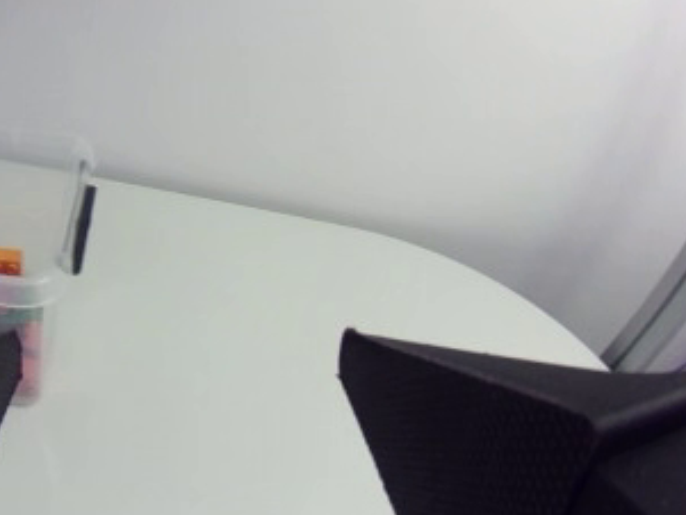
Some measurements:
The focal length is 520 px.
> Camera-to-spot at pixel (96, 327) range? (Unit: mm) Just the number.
459
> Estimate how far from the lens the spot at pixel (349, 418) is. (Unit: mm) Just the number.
492
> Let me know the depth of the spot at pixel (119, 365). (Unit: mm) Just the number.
439
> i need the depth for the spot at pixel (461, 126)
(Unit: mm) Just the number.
686
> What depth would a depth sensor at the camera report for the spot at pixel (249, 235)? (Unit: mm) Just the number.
651
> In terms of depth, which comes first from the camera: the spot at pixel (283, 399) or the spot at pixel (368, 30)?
spot at pixel (283, 399)
